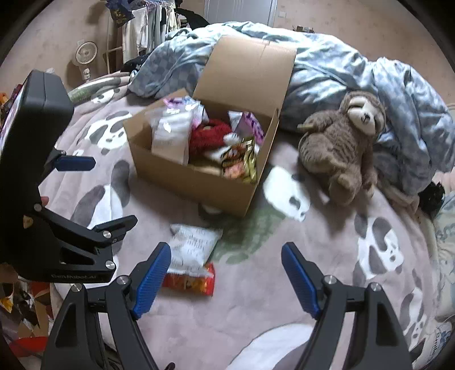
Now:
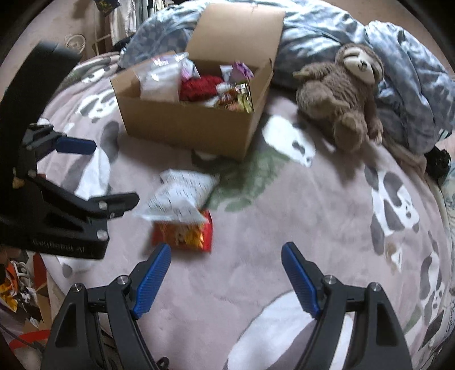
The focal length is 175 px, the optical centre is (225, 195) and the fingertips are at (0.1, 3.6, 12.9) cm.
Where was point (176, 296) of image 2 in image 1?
[183, 328]
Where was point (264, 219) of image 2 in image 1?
[258, 271]
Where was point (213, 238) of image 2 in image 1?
[214, 285]
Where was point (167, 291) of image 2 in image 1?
[175, 324]
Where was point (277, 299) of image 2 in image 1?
[264, 334]
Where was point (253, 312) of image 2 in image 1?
[245, 342]
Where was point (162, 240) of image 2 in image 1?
[172, 285]
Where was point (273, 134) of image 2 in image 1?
[273, 188]
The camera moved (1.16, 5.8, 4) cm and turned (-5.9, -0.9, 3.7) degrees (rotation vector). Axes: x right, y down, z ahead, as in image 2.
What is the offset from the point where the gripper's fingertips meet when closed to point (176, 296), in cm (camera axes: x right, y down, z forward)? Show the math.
Match in image 1: (183, 328)
Lens distortion: too large to triangulate
Depth by eye ≈ 18.2 cm
Right of the camera ≈ -6.0 cm
Down from the camera ≈ 12.2 cm
Offset = (right, down, depth) − fingertips = (-6.0, 12.2, 18.2) − (0.1, 3.6, 12.9) = (-6.1, 8.6, 5.3) cm
Between the fingers? no
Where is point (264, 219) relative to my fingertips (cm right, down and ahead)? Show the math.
Match in image 1: (258, 271)
Lens distortion: too large to triangulate
Depth by eye ≈ 22.6 cm
Right of the camera = (x − centre x) × depth ÷ focal length = (264 − 225) × 22.6 ÷ 175 = 5.0 cm
Down from the camera = (y − centre y) × depth ÷ focal length = (219 − 195) × 22.6 ÷ 175 = 3.1 cm
Offset = (right, down, depth) − fingertips = (5.0, 3.1, 22.6) − (0.1, 3.6, 12.9) = (4.9, -0.5, 9.7) cm
Between the fingers? no
